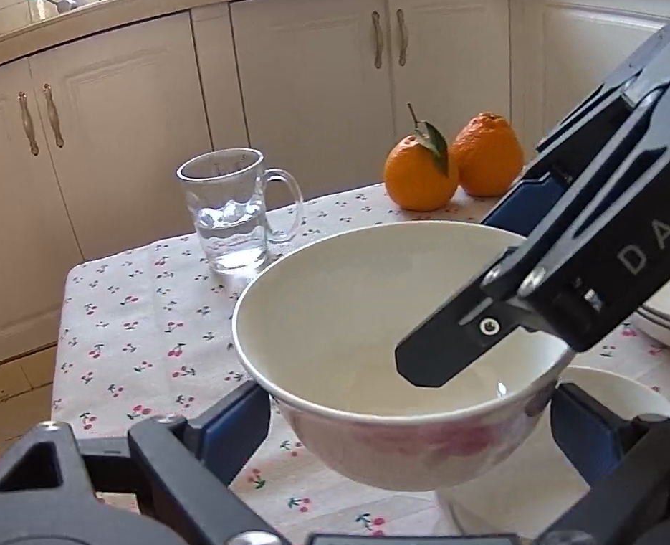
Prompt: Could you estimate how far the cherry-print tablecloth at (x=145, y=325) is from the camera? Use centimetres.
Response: 43.3

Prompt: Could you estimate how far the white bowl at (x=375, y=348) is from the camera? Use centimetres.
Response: 18.9

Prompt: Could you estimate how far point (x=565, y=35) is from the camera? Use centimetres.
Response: 113.2

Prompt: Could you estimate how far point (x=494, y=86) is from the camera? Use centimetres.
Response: 137.8

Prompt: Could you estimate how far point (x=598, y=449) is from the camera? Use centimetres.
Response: 10.3

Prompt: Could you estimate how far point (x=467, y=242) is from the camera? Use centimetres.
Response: 18.5

